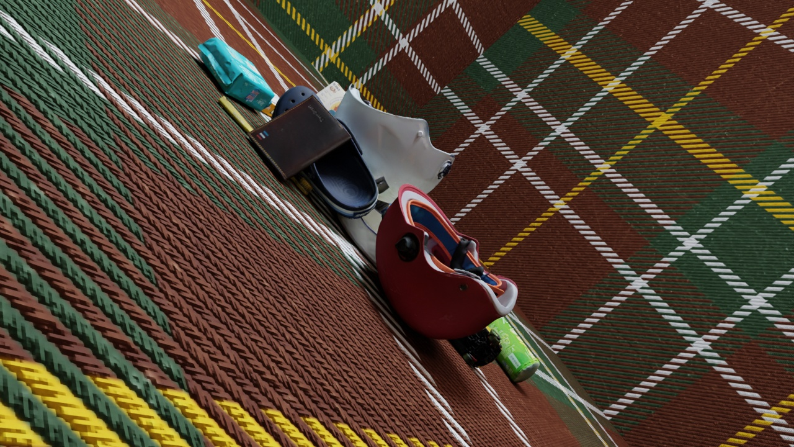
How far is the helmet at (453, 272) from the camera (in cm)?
83.9
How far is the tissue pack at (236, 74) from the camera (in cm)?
96.4
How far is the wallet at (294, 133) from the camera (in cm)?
84.2
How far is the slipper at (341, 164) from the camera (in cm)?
90.0
